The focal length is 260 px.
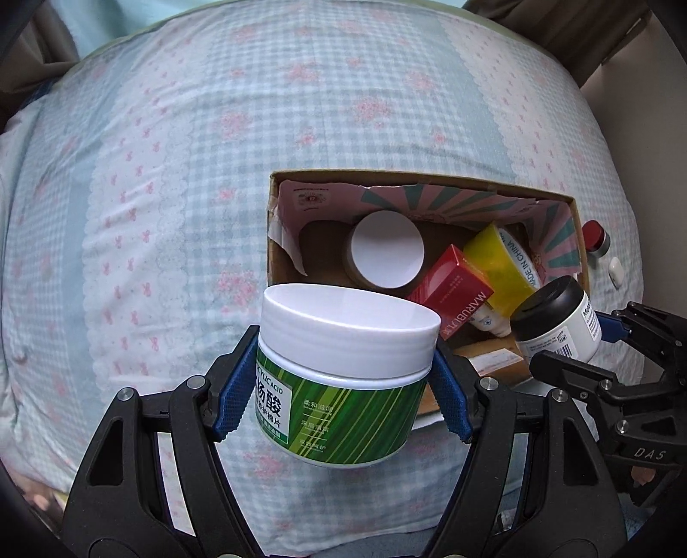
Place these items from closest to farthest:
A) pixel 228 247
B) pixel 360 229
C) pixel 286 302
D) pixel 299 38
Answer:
pixel 286 302 < pixel 360 229 < pixel 228 247 < pixel 299 38

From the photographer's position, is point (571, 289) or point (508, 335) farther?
point (508, 335)

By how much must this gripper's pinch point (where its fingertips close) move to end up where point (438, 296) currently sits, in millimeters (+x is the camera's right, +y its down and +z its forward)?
(72, -10, 61)

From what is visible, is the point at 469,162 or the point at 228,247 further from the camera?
the point at 469,162

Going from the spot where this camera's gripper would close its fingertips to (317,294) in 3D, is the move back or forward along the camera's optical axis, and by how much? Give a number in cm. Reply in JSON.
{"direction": "back", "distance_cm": 2.3}

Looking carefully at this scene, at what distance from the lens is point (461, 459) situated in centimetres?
23.7

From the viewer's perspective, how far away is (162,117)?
0.25 meters

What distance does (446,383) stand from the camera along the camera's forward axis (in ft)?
0.27

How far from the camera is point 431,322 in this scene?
0.09 metres

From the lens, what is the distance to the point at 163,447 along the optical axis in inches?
7.85

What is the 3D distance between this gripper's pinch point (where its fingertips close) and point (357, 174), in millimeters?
103

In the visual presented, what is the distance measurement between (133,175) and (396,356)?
13.79 inches

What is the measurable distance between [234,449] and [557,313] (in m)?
0.31

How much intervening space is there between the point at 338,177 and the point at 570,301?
16.0 cm

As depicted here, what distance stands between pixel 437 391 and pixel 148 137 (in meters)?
0.40

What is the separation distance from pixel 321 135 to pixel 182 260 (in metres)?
0.20

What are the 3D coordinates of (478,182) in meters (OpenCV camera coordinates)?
(0.107, -0.064, 0.184)

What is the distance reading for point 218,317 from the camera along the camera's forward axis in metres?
0.24

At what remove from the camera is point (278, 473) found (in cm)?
21.5

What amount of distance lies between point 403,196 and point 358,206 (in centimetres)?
3.8

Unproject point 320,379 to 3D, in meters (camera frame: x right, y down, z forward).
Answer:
(-0.007, 0.035, 0.074)

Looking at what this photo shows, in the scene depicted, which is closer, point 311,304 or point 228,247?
point 311,304

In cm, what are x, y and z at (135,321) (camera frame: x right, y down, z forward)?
(-23.1, 6.4, 22.0)

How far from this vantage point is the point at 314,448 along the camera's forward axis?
0.08m

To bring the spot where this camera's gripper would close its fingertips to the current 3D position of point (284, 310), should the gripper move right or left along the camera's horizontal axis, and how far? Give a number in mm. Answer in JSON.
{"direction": "left", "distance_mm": 18}

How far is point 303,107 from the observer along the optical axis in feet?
0.90

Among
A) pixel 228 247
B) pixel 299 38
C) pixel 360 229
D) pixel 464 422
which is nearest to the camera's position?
pixel 464 422
